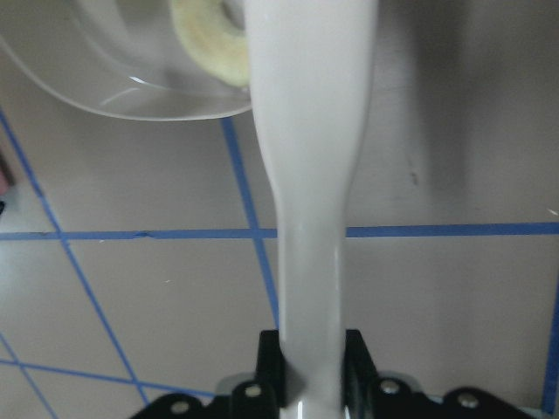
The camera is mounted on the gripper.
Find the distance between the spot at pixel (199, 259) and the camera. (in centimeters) 39.4 centimeters
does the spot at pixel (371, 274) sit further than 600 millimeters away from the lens no
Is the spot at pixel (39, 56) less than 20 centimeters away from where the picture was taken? no
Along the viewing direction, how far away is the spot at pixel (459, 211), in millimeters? 290 millimeters
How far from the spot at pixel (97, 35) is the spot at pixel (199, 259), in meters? 0.211 meters
